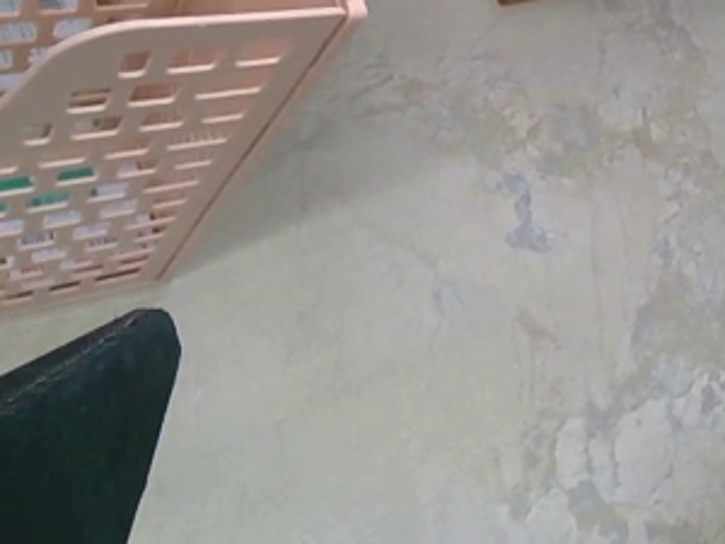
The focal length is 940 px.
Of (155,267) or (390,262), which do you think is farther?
(390,262)

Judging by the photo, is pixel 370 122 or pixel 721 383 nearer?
pixel 370 122

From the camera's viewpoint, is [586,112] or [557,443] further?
[586,112]

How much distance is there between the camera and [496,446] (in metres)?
0.56

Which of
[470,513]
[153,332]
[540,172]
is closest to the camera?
[153,332]

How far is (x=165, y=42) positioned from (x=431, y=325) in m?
0.34

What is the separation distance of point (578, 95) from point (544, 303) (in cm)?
16.7

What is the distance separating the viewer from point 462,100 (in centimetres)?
62.5

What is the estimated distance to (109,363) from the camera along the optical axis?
0.13 meters

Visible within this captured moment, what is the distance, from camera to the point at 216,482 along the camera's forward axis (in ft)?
1.63

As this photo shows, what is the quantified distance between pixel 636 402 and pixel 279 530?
0.807 feet

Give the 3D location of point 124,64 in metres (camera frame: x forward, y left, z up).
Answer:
(0.270, 0.066, 0.058)

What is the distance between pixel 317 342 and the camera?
21.17 inches

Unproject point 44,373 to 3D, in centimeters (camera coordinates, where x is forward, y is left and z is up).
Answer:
(11.8, 3.6, -1.1)

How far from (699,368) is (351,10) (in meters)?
0.46

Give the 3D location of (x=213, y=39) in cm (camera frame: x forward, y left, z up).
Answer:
(26.5, 4.1, 6.5)

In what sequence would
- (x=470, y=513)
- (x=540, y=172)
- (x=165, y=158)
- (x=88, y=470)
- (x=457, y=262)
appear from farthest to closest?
(x=540, y=172)
(x=457, y=262)
(x=470, y=513)
(x=165, y=158)
(x=88, y=470)

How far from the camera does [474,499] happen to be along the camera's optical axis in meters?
0.55

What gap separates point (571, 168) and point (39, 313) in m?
0.35

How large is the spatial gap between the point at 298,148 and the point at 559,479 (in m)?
0.25

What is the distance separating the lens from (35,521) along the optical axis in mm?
113

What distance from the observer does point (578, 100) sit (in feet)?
2.18

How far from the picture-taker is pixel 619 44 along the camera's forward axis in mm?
700
